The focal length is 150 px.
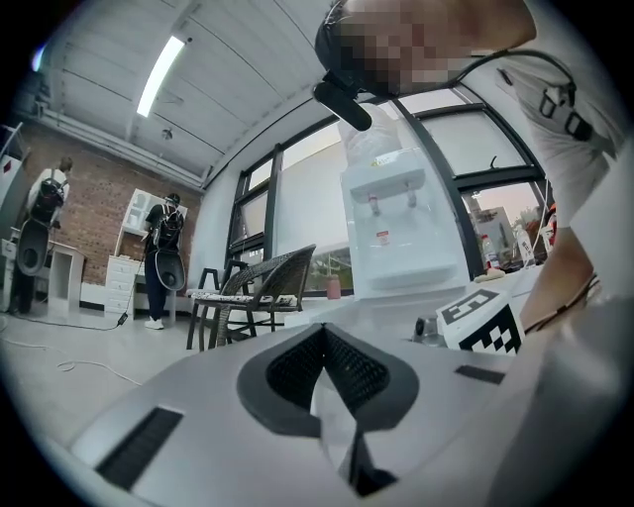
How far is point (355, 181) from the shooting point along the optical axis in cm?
46.0

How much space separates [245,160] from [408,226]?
269.4 centimetres

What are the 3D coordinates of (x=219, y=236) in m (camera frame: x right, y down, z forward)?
(-1.401, -0.236, 1.848)

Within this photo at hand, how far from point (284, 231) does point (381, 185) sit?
4.024ft

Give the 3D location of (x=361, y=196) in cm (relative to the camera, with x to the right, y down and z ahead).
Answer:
(13.4, -18.5, 46.3)

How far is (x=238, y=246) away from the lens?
6.006ft

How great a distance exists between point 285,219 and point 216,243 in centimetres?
110.1

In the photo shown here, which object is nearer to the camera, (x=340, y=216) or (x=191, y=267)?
(x=340, y=216)

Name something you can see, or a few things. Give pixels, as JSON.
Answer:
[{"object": "dark wicker chair", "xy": [260, 285]}]

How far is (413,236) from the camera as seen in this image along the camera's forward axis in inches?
14.76

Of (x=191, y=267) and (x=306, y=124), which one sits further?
(x=191, y=267)

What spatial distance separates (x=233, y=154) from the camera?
1.962 meters

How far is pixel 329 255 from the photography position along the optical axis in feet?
4.004

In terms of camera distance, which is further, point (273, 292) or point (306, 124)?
point (306, 124)

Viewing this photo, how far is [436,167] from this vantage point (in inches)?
31.98

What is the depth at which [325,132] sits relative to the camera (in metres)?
1.573

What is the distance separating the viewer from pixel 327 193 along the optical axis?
133.8cm

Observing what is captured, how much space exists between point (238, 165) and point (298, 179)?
1.460 m
